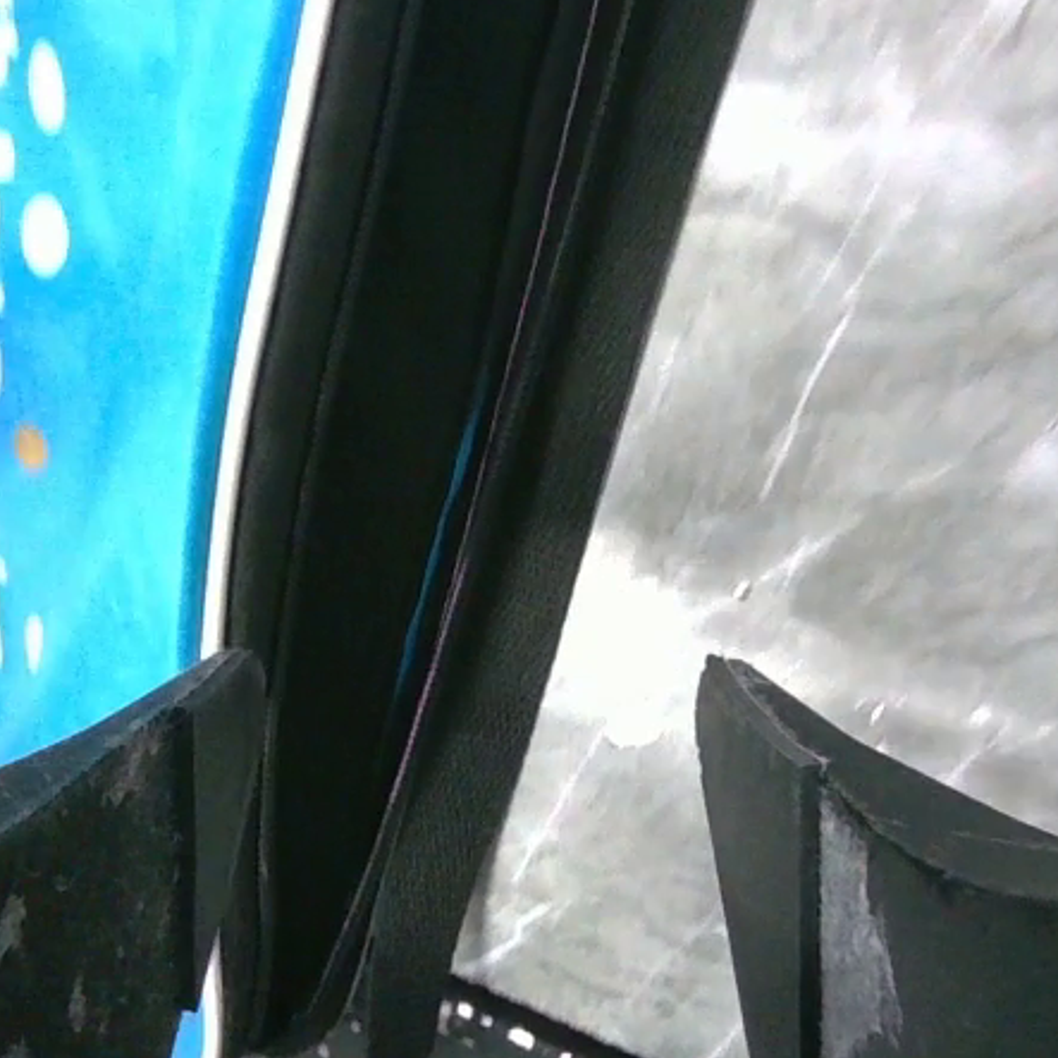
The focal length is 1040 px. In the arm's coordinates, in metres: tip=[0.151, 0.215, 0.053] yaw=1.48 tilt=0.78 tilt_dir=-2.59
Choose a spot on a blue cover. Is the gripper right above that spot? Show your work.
Blue cover: pixel (89, 89)
Where the gripper would land: (612, 598)
Gap right in the image ≈ -0.075 m
Gap up in the image ≈ 0.085 m
Image right, in the arm's axes = (cos(yaw), sin(yaw)) = (cos(1.48), sin(1.48)) = (0.091, 0.996)
Image up, in the arm's axes = (-sin(yaw), cos(yaw)) = (-0.996, 0.091)
Move = gap right * image right + gap up * image up = -0.075 * (0.091, 0.996) + 0.085 * (-0.996, 0.091) = (-0.091, -0.067) m
New position = tip + move = (0.151, 0.215) + (-0.091, -0.067) = (0.060, 0.148) m
Distance to move = sqrt((-0.091)^2 + (-0.067)^2) = 0.113 m
Lined up (within 0.02 m)? 0.113 >= 0.02, so no
